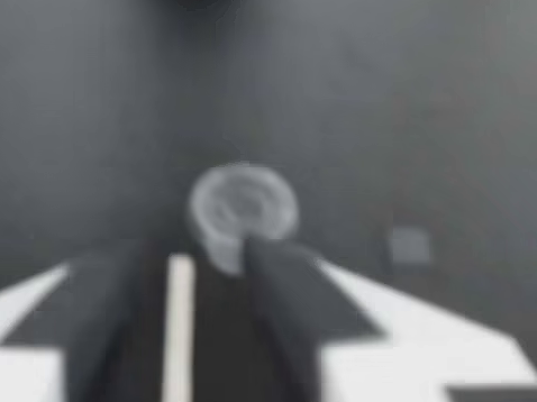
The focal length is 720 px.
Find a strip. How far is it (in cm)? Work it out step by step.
Location: (179, 356)
Edges: (163, 365), (192, 366)
Span in the image = √((192 − 163)² + (366 − 365)²) = 29 px
Actual span ≈ 1.2 cm
Depth = focal length × actual span ÷ span in the image = 720 × 1.2 ÷ 29 = 29.8 cm
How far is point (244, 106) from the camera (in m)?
0.381
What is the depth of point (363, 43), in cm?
41.4
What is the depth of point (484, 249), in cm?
33.1
